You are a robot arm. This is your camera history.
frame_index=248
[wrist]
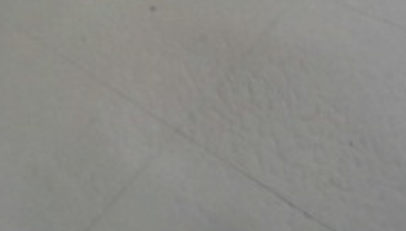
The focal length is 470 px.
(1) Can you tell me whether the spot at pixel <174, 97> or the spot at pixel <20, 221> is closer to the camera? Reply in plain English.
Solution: From the camera's viewpoint, the closer of the spot at pixel <174, 97> and the spot at pixel <20, 221> is the spot at pixel <20, 221>.
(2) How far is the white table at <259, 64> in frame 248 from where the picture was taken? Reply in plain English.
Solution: The image puts the white table at <259, 64> in frame 248 at a depth of 195 millimeters.
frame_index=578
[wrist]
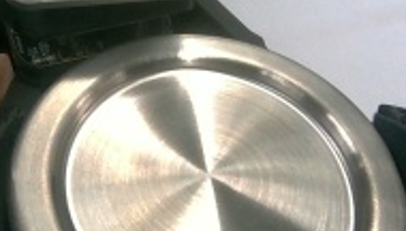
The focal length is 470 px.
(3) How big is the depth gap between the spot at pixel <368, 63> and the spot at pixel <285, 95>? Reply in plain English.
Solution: From the camera, the spot at pixel <368, 63> is more distant than the spot at pixel <285, 95> by 285 millimeters.
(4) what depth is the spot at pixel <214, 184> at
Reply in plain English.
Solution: The z-distance from the camera to the spot at pixel <214, 184> is 80 millimeters.
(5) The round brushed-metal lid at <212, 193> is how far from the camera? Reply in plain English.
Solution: The z-distance from the camera to the round brushed-metal lid at <212, 193> is 79 millimeters.
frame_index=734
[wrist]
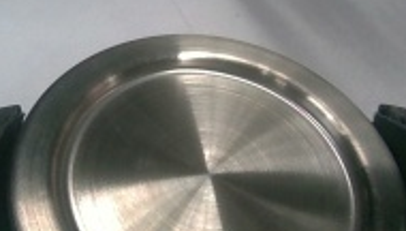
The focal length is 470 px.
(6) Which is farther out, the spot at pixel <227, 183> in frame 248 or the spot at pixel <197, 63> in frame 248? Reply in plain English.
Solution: Comparing the spot at pixel <197, 63> in frame 248 and the spot at pixel <227, 183> in frame 248, the more distant object is the spot at pixel <197, 63> in frame 248.
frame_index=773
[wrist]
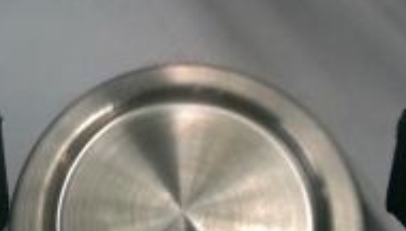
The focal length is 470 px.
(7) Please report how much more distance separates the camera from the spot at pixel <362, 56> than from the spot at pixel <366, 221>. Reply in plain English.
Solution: Taking the spot at pixel <366, 221> as the reference, the spot at pixel <362, 56> is farther away by 24 millimeters.
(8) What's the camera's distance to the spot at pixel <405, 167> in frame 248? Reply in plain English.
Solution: Measured from the camera, the spot at pixel <405, 167> in frame 248 is 168 millimeters away.
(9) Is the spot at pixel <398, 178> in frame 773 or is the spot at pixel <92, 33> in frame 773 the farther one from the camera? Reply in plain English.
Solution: Of the spot at pixel <398, 178> in frame 773 and the spot at pixel <92, 33> in frame 773, the more remote from the camera is the spot at pixel <92, 33> in frame 773.
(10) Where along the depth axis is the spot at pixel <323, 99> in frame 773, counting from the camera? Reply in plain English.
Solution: The distance between the lens and the spot at pixel <323, 99> in frame 773 is 132 millimeters.
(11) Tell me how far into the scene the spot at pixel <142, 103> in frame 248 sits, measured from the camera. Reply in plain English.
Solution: The distance from the camera to the spot at pixel <142, 103> in frame 248 is 187 millimeters.
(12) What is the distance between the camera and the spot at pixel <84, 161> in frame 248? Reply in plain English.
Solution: Along the camera's viewing axis, the spot at pixel <84, 161> in frame 248 is 174 millimeters out.
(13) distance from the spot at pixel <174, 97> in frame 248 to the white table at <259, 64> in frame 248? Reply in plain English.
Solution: The vector from the spot at pixel <174, 97> in frame 248 to the white table at <259, 64> in frame 248 has a length of 38 millimeters.
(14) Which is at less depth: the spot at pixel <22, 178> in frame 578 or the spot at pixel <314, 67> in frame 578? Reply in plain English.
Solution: Looking at the spot at pixel <22, 178> in frame 578 and the spot at pixel <314, 67> in frame 578, the camera sits closer to the spot at pixel <22, 178> in frame 578.
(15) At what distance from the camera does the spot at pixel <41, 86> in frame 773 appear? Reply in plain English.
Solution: The camera's distance to the spot at pixel <41, 86> in frame 773 comes out to 131 millimeters.
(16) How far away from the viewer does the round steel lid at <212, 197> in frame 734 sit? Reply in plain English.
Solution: The round steel lid at <212, 197> in frame 734 is at a depth of 76 millimeters.
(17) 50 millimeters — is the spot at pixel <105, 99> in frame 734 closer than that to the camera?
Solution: nope
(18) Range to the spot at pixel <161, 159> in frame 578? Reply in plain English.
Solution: The distance from the camera to the spot at pixel <161, 159> in frame 578 is 81 millimeters.
